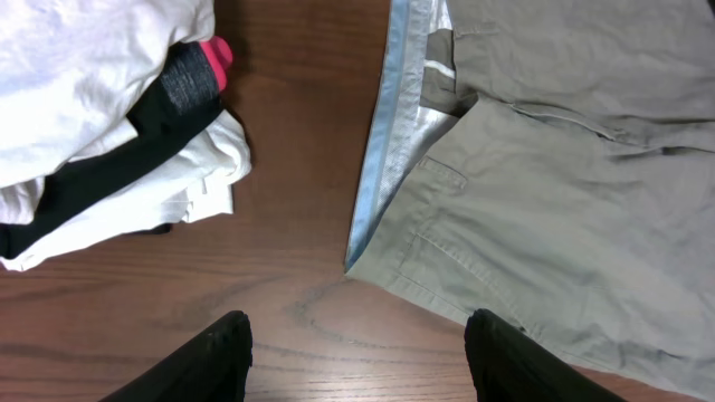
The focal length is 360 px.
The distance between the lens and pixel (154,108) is 25.6 centimetres.
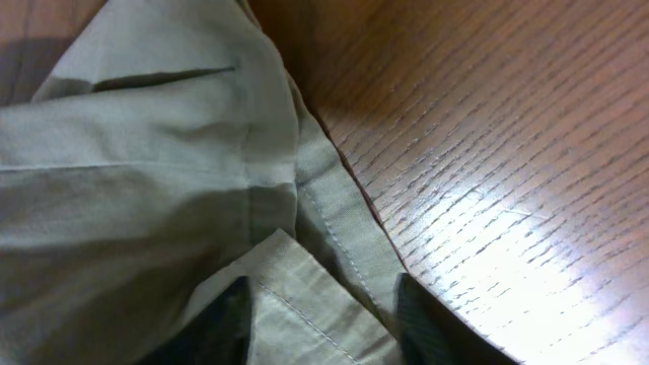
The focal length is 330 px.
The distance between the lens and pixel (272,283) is 11.4 centimetres.
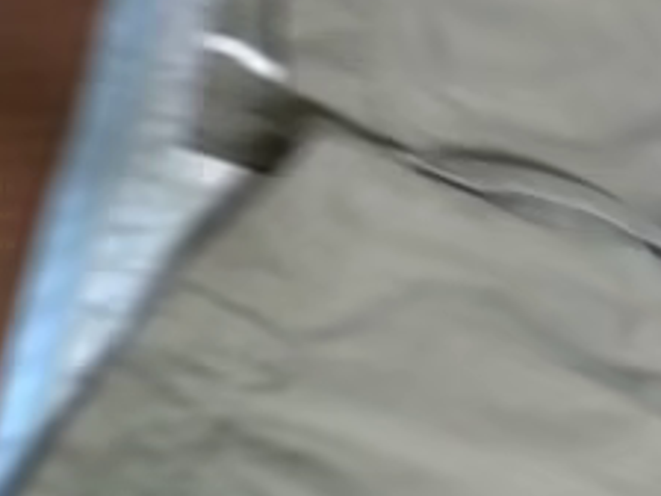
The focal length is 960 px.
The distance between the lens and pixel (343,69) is 39.4 centimetres.
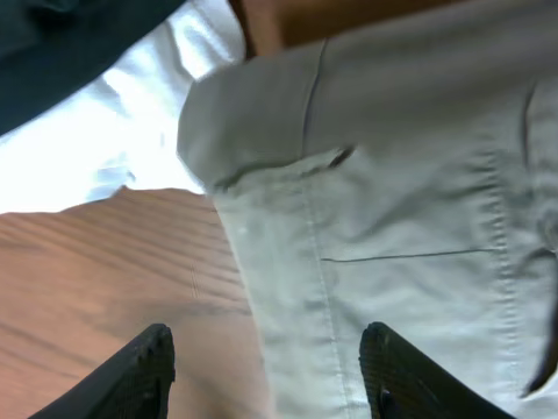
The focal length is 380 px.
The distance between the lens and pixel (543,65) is 14.7 centimetres.
